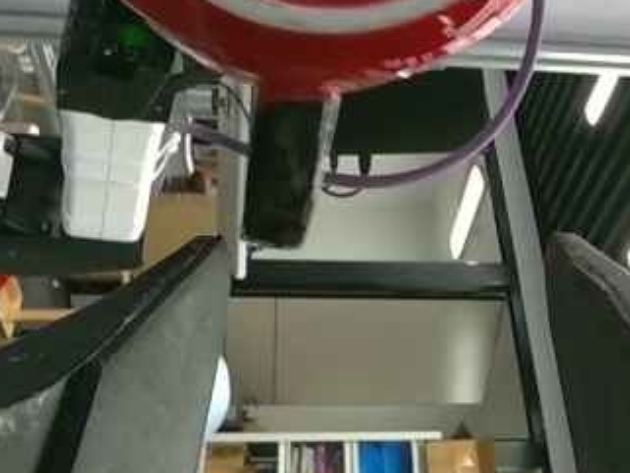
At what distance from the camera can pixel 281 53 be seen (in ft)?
0.34

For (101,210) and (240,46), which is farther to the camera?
(101,210)

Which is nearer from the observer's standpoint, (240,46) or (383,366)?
(240,46)

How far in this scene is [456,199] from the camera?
481.7 centimetres

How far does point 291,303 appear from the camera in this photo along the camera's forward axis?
4.40 metres

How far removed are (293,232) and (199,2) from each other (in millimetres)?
63

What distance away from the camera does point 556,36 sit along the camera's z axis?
2.575 ft

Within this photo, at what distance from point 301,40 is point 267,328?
169.83 inches

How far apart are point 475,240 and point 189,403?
465.9cm

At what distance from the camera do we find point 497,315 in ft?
14.31

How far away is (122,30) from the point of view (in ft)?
1.11

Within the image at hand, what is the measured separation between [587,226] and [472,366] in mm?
1028

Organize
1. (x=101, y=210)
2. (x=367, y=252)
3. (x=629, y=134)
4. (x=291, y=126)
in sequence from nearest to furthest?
(x=291, y=126), (x=101, y=210), (x=629, y=134), (x=367, y=252)

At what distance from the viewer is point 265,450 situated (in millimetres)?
3805

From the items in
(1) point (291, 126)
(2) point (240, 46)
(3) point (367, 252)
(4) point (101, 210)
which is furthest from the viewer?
(3) point (367, 252)

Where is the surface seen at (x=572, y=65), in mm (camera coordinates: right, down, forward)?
(278, -184, 795)

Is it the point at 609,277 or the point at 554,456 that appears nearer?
the point at 609,277

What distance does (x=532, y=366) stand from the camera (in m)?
3.94

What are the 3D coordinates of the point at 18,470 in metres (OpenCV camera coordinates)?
(-0.026, 0.020, 0.071)

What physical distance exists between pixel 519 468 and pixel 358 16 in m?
3.87

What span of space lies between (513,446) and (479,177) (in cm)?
176.0

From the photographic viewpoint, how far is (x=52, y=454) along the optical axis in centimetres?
7.8

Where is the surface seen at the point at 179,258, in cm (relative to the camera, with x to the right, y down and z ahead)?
(-2.2, 0.3, 13.1)
